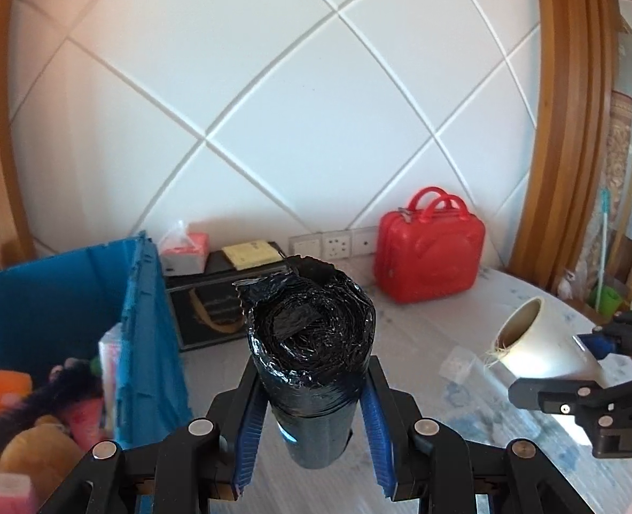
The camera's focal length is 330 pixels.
1. Work out how far the surface at (457, 94) is from the camera's viewpoint.
31.7 in.
2. Straight-line distance, the surface at (278, 502) to the surface at (457, 94)?
41.1 in.
3. Which is the more distant of the surface at (328, 106) and the surface at (278, 502)?
The surface at (328, 106).
4. What's the camera depth reading for the surface at (266, 61)?
24.2 in.
5. How far is the surface at (290, 53) from me, looking through this camera?
24.5 in.
